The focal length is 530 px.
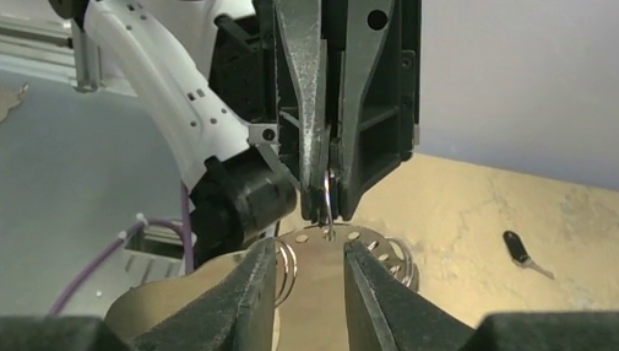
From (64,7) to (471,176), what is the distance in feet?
1.822

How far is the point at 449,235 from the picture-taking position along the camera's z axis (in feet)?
2.181

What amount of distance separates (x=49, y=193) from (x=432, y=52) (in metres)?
0.503

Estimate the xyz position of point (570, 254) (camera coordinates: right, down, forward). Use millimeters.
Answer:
(330, 99, 671)

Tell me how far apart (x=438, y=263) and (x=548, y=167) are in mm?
305

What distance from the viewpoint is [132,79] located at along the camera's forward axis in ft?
1.618

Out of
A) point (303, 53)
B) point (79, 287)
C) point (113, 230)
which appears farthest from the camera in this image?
point (113, 230)

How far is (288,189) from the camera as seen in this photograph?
1.603 feet

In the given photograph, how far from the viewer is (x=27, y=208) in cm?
57.8

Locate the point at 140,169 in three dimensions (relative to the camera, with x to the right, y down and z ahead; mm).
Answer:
(-205, -7, 649)

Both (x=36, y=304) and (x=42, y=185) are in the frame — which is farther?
(x=42, y=185)

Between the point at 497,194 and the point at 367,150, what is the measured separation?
1.845ft

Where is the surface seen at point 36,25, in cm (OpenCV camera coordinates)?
(-44.7, -24.6, 85.7)

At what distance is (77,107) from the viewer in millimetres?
713

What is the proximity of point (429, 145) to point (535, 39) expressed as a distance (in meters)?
0.212

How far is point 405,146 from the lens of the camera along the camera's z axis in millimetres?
243

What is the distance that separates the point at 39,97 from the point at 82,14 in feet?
0.930

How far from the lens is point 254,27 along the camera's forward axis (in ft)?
1.234

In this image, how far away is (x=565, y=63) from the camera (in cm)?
69.8

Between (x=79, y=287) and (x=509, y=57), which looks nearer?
(x=79, y=287)

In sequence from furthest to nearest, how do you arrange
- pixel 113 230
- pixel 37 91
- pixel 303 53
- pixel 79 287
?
pixel 37 91 → pixel 113 230 → pixel 79 287 → pixel 303 53

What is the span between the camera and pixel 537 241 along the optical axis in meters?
0.679
